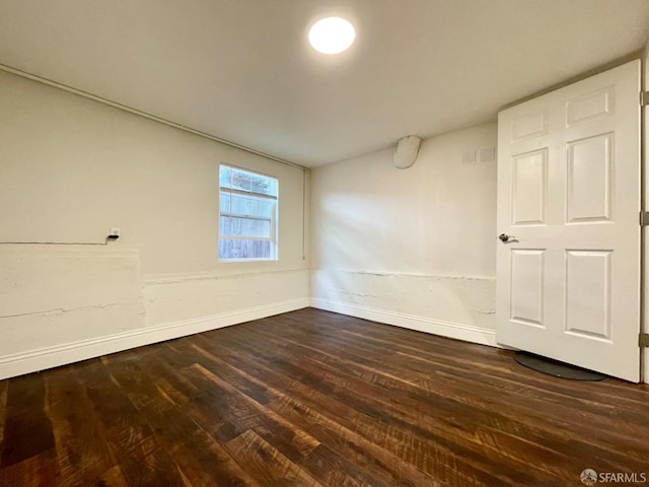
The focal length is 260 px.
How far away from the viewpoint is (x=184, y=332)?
2.98m

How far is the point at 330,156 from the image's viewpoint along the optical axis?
12.9 feet

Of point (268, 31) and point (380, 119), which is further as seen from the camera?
point (380, 119)

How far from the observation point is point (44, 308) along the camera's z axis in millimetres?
2176

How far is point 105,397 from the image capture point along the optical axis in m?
1.74

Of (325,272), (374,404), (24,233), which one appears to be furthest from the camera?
(325,272)

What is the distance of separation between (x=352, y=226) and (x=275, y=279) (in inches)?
55.7

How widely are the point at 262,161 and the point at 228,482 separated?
3.56 metres

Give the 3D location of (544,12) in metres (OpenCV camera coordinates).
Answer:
(1.25, -1.32, 1.51)

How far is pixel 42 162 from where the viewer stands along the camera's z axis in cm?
219

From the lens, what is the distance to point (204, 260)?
3.22 m

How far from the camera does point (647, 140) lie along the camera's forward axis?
1.85 meters

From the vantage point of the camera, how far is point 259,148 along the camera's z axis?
3617 mm

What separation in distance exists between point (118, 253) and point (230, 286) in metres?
1.27

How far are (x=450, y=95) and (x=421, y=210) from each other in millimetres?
1324

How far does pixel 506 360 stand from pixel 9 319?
405cm

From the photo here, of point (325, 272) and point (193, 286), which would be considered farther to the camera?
point (325, 272)

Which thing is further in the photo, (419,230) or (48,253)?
(419,230)

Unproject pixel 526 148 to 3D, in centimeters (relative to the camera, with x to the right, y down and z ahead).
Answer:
(180, -84, 235)

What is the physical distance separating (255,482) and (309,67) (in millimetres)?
2461

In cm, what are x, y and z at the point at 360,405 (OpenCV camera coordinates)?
(22, 100, 164)

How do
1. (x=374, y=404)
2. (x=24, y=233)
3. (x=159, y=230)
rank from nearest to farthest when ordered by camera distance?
(x=374, y=404), (x=24, y=233), (x=159, y=230)

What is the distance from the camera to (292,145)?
349 cm
